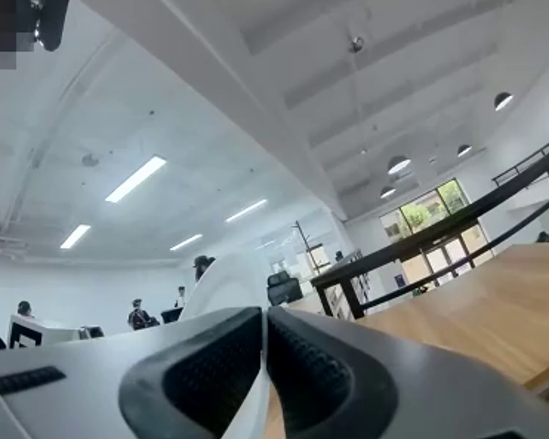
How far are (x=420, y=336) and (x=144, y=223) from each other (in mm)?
6480

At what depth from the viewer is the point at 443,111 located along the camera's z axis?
505.3cm

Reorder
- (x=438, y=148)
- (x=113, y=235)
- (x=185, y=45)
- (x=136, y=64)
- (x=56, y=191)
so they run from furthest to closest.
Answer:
(x=438, y=148) → (x=113, y=235) → (x=56, y=191) → (x=136, y=64) → (x=185, y=45)

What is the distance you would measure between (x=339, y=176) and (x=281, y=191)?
2.316 m

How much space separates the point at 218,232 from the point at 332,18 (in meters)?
5.964

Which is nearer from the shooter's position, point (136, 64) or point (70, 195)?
point (136, 64)

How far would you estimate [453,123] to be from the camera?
19.001ft

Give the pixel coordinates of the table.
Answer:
(529,296)

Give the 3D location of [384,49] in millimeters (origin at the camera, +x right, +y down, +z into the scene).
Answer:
(1937, -2892, 3009)

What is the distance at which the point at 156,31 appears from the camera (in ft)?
2.289

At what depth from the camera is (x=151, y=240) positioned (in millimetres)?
6368

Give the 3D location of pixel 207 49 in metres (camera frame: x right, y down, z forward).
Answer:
(-0.331, -0.851, 0.905)

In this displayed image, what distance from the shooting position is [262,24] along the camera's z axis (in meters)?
2.100

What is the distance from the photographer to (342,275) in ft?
3.922

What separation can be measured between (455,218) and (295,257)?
559.8 cm

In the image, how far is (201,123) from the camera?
3.345 metres

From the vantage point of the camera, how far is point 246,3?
178.3 centimetres

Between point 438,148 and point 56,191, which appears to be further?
point 438,148
